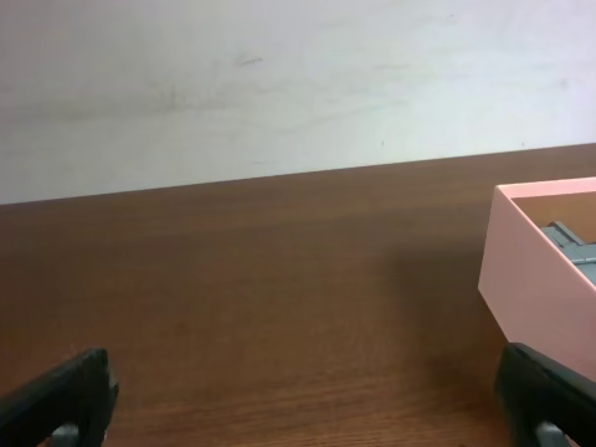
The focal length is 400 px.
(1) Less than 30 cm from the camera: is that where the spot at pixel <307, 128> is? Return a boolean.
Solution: False
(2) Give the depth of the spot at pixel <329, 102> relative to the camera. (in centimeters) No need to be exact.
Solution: 58 cm.
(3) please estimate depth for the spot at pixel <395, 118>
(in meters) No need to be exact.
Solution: 0.59 m.
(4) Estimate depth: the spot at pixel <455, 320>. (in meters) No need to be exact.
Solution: 0.33 m.
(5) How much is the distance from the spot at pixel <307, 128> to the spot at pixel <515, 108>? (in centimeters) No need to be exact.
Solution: 31 cm.
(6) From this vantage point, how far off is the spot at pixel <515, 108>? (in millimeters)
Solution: 587 mm.
